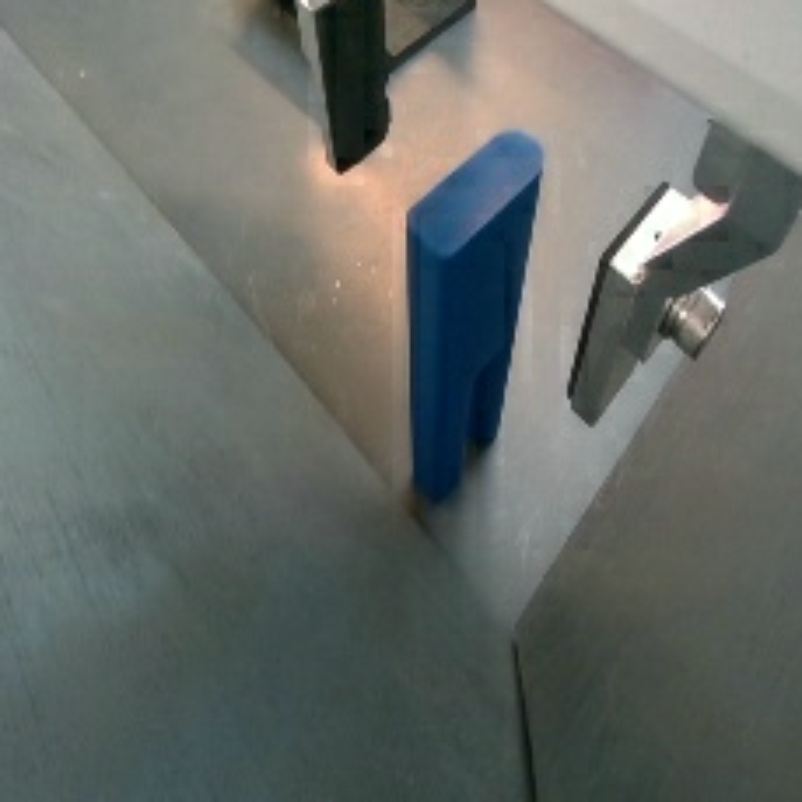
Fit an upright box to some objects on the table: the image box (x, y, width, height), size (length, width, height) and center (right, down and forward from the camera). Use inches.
1. blue plastic block: [406, 133, 137, 368], [1.6, 0.6, 4.0], [0.8, -0.5, 6.7] in

